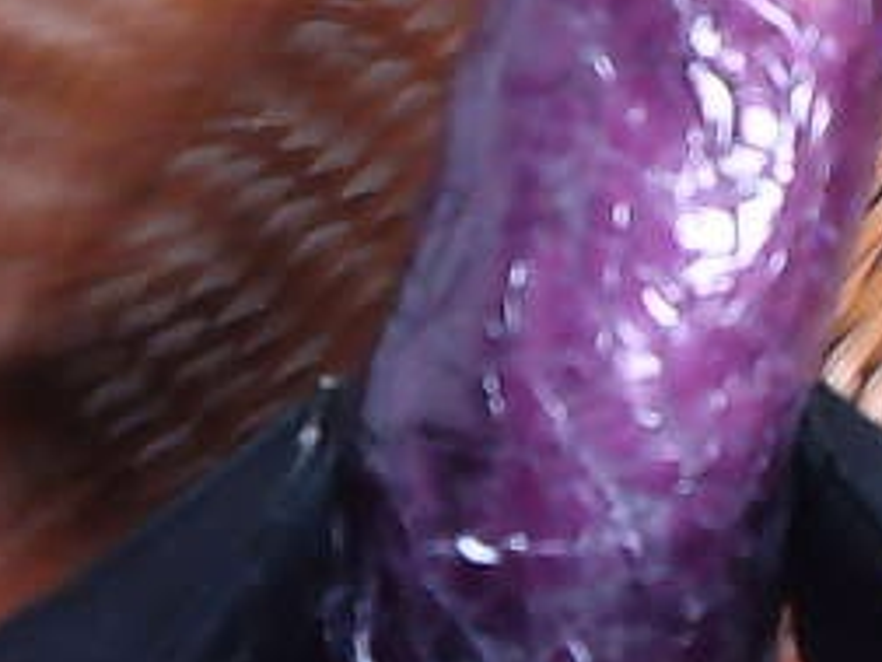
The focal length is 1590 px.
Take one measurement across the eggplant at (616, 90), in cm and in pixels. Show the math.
True size ≈ 2.9 cm
Edge pixels: (464, 58), (875, 145)
Size in the image = √((875 - 464)² + (145 - 58)²) = 420 px
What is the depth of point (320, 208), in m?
0.210
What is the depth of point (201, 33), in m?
0.211
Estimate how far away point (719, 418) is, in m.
0.099
